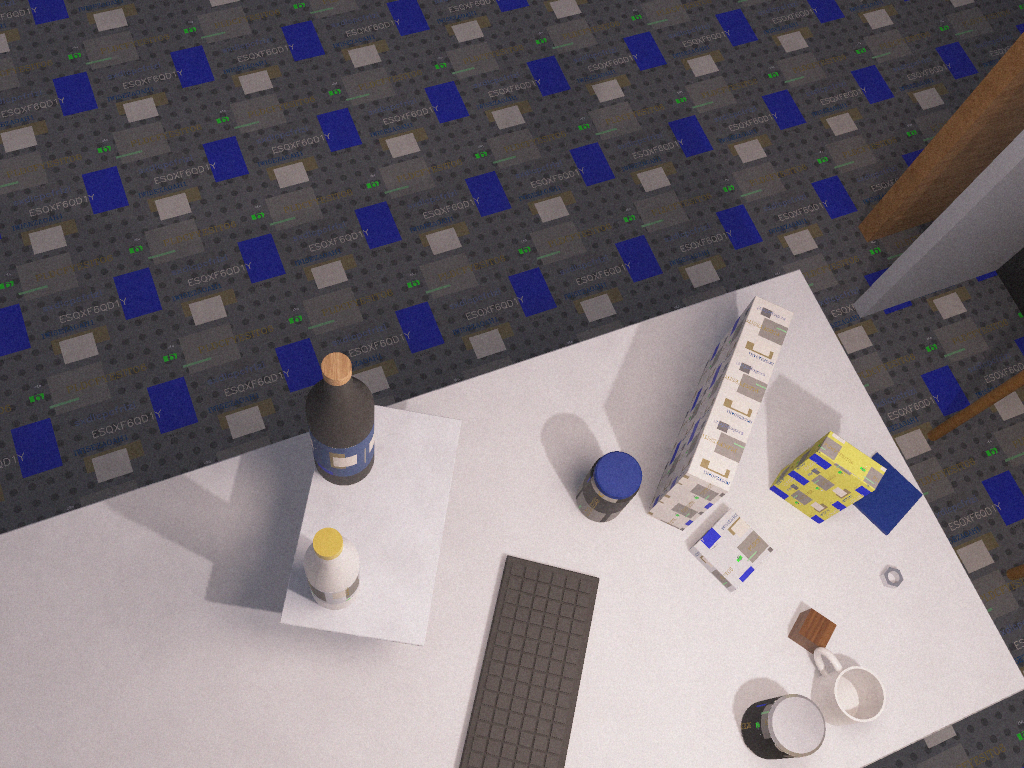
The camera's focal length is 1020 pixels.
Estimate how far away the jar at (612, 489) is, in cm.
132.6
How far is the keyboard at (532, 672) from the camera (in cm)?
133.2
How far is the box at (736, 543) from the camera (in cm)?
147.9
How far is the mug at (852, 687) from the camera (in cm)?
126.4
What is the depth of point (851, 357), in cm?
264.8
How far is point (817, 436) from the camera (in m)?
1.521
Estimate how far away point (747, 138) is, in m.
2.870
